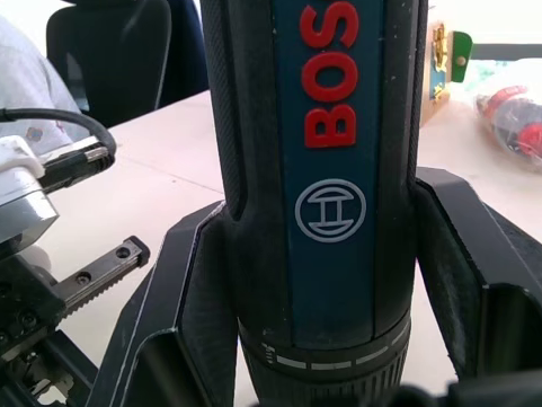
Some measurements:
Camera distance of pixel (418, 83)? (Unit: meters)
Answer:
0.069 meters
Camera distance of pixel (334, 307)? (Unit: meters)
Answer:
0.081 meters
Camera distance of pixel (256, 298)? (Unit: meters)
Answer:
0.084 meters
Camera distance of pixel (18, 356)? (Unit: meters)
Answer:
0.134 meters
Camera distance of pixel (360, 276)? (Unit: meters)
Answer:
0.078 meters
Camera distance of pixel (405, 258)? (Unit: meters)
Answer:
0.082 meters
